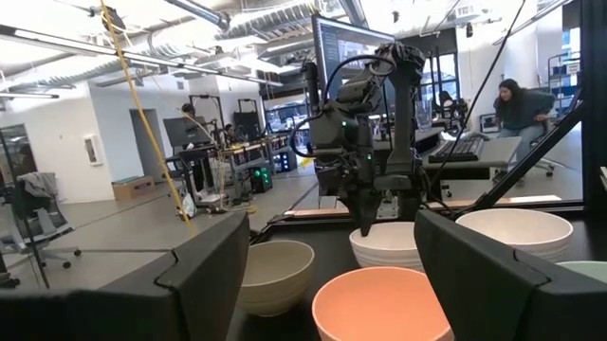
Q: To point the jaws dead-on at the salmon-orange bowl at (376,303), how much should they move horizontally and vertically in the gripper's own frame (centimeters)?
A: Go 8 centimeters to the right and 23 centimeters down.
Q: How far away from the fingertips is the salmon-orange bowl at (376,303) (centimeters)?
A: I estimate 33 centimeters.
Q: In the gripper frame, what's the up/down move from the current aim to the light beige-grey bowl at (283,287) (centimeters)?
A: 23 centimeters down.
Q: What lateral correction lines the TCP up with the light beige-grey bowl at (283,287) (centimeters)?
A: Probably 4 centimeters to the left.
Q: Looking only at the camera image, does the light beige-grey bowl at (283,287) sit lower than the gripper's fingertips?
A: Yes.
